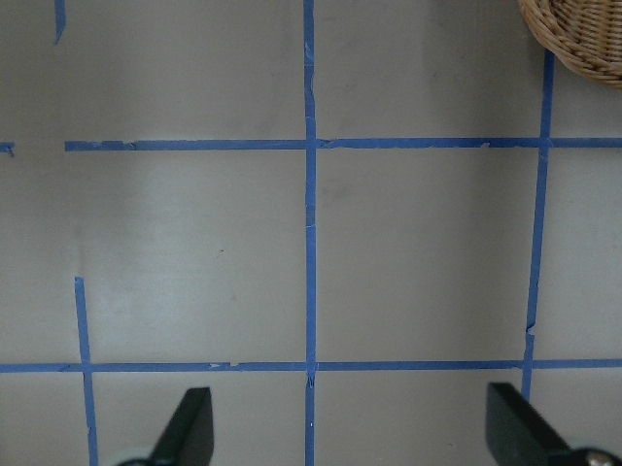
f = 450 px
In this image, the depth of the brown table @ (418, 252) is roughly 473 mm.
The estimated depth of pixel (250, 60) from the camera is 441 mm.
Pixel (11, 209) appears at a camera distance of 463 mm.
From the lens, pixel (191, 187) is about 461 mm away.
